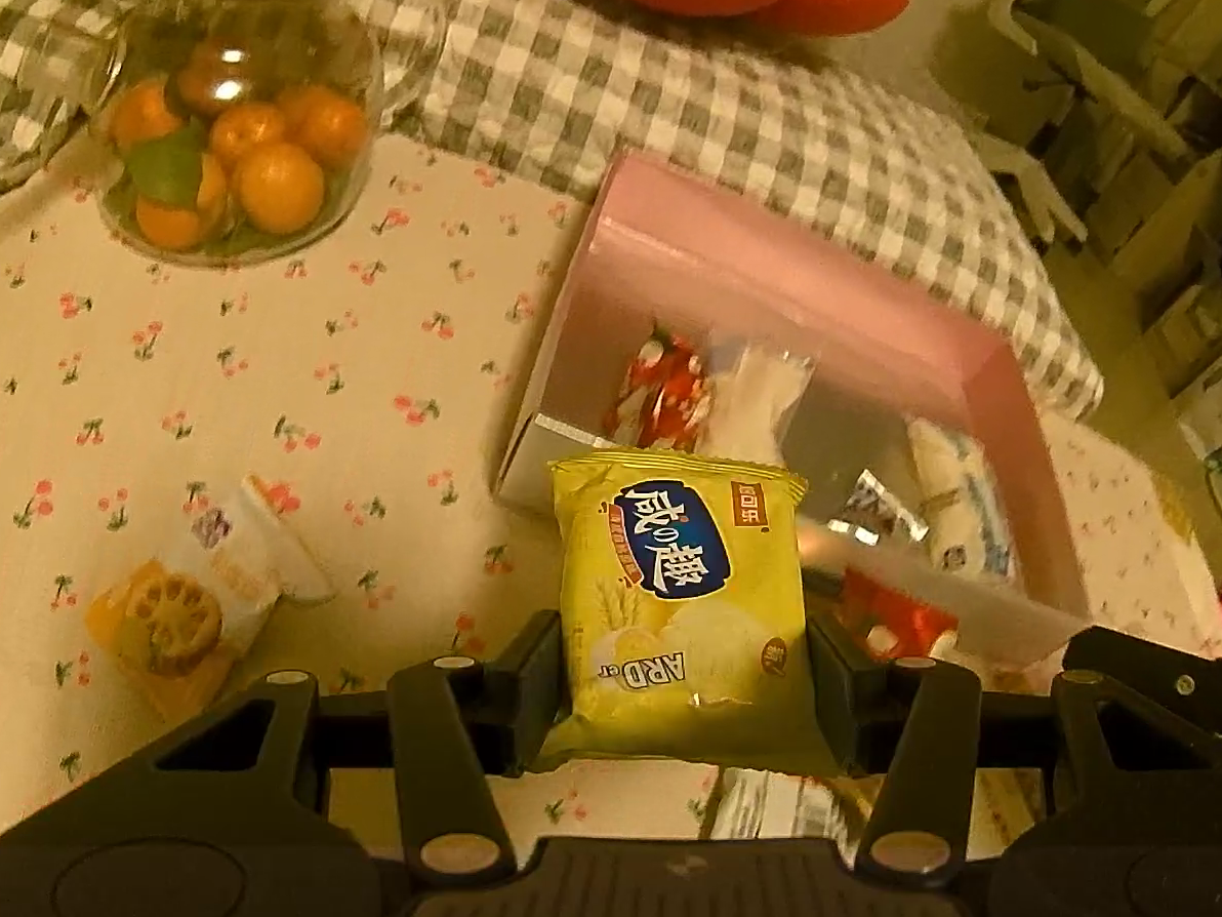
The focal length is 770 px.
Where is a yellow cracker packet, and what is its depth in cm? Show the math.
Position in the image: (681, 599)
Edge pixels: (561, 607), (804, 614)
Size in pixels = √((804 − 561)² + (614 − 607)²) = 243 px
Physical size ≈ 4.8 cm
Distance = focal length × physical size ÷ size in pixels = 770 × 4.8 ÷ 243 = 15.2 cm
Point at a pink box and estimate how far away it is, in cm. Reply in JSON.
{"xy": [681, 252], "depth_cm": 40.0}
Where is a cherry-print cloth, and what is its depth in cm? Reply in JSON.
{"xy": [66, 396], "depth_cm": 20.3}
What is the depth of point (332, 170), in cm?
28.7
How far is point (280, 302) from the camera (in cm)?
27.1
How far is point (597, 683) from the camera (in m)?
0.136
